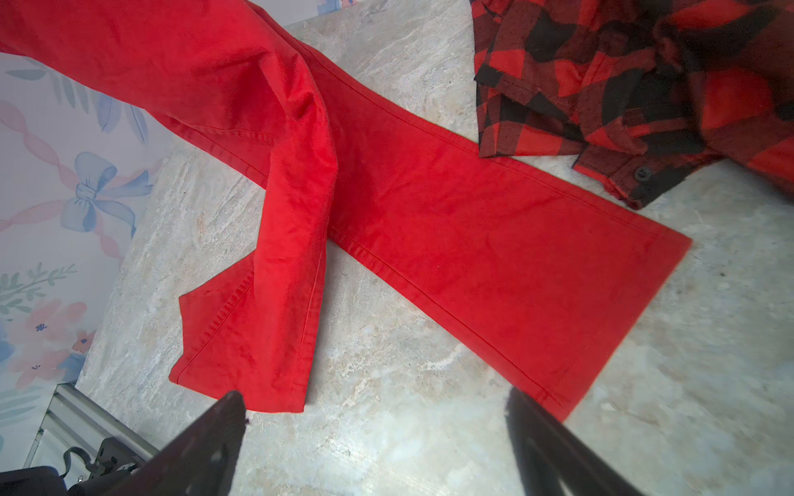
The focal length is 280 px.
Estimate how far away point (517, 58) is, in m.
0.266
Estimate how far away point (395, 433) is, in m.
0.272
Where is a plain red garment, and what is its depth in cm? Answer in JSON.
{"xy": [527, 264], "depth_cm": 26.7}
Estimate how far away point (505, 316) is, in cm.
26.2
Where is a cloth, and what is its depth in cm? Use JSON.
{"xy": [654, 87], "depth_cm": 23.2}
